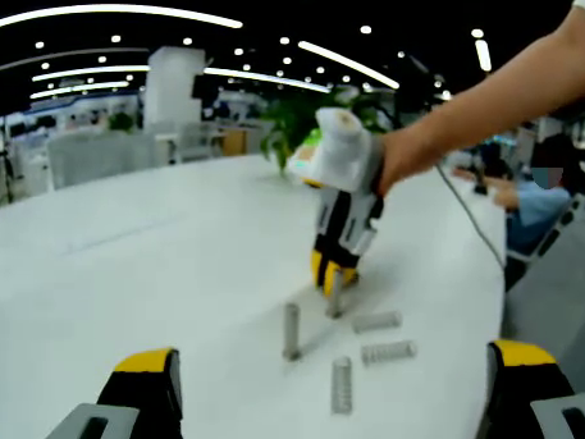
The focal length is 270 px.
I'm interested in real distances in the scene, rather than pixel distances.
Checking: how far is point (334,271) from point (152,318)?
Approx. 20.6 centimeters
Checking: how far is point (344,364) from point (305,109)?
Approx. 66.2 centimeters
Checking: how far is point (210,155) from point (274,338)?
Approx. 316.0 centimeters
Give the depth of point (344,364) relative to the camera.
Approx. 21.7 centimeters
distance camera point (152,318)
Approx. 25.8 centimeters
